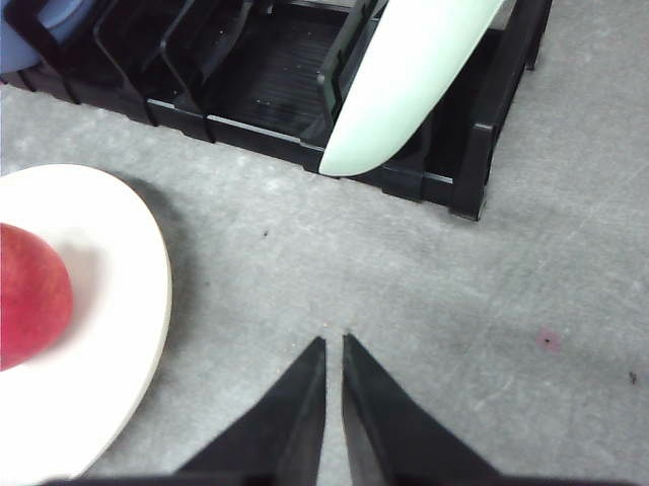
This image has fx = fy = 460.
Tell me how far into the scene the spot at (112,204) sits, measured from the camera. Use centimetres. Reply in plain English. Answer: The spot at (112,204) sits about 28.7 centimeters away.
What is the distance between the camera and the spot at (524,368), in centimetres? Reply in plain English. Answer: Looks like 21.5 centimeters.
Could you figure out which of the spot at (377,463) and the spot at (279,332) is farther away? Reply in plain English. Answer: The spot at (279,332) lies farther out.
Which is the more distant of the spot at (153,148) and the spot at (461,301)? Reply in plain English. Answer: The spot at (153,148) is the farther one.
Checking: how far is the spot at (618,447) from my camera right now, in centimetres? Reply in plain English. Answer: Estimated at 19.5 centimeters.
